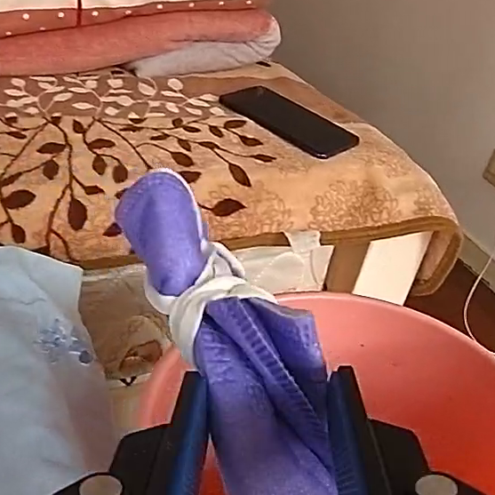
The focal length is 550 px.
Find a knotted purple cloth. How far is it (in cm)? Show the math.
Position in the image: (258, 355)
Edge pixels: (198, 371), (314, 325)
Span in pixels = √((314 - 198)² + (371 - 325)²) = 125 px
Real span ≈ 2.9 cm
Distance = focal length × real span / span in pixels = 550 × 2.9 / 125 = 12.8 cm
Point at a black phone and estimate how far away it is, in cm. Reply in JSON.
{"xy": [288, 118], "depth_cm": 58.7}
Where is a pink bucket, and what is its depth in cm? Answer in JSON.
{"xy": [426, 379], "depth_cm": 33.5}
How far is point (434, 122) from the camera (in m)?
1.505
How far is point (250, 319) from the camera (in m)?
0.123
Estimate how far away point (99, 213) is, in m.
0.409
